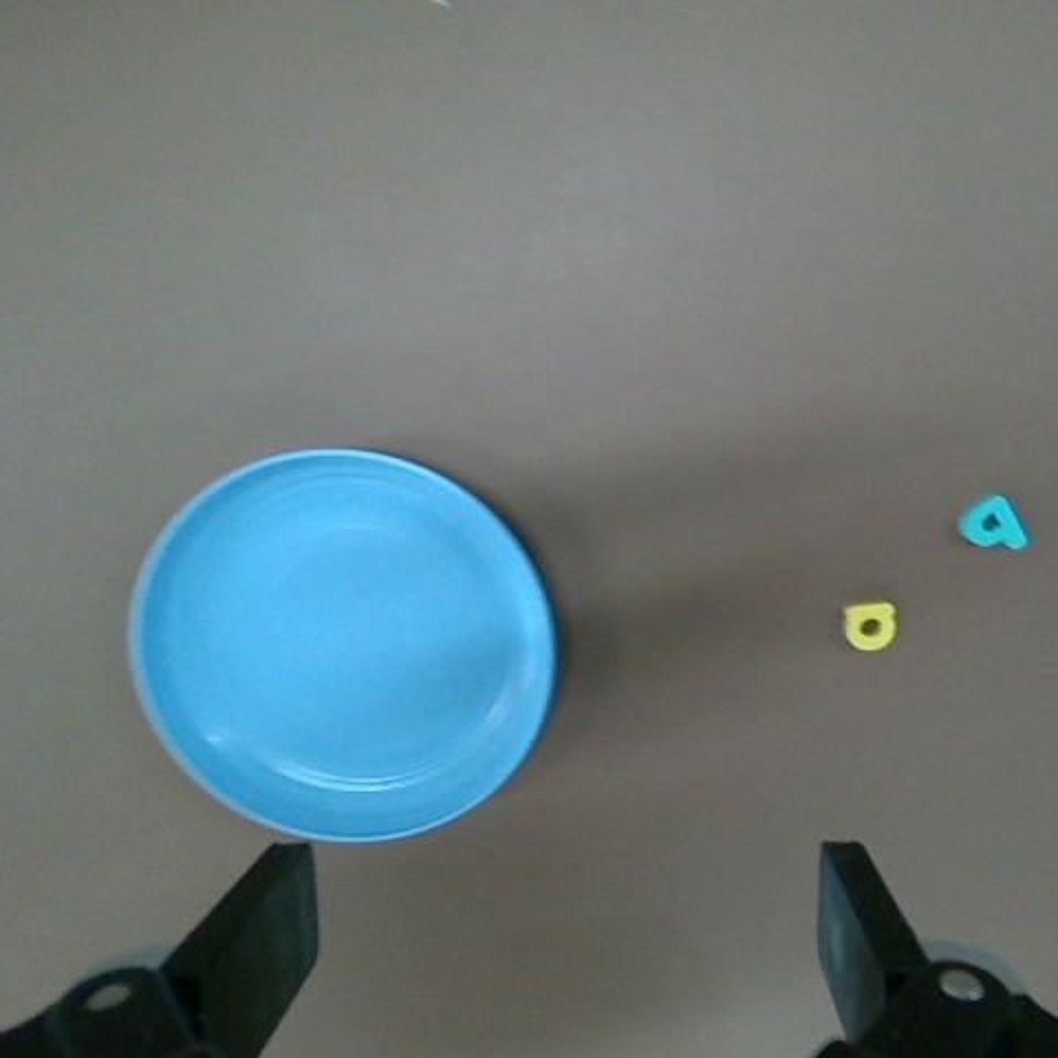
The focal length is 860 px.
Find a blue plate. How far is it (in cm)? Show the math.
Position in the image: (340, 627)
Edges: (131, 645), (554, 645)
Span in pixels = 554 − 131 = 423 px
Real span ≈ 19.7 cm
Distance = focal length × real span / span in pixels = 860 × 19.7 / 423 = 40.1 cm
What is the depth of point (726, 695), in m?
0.448
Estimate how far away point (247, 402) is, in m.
0.402
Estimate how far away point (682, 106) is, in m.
0.387
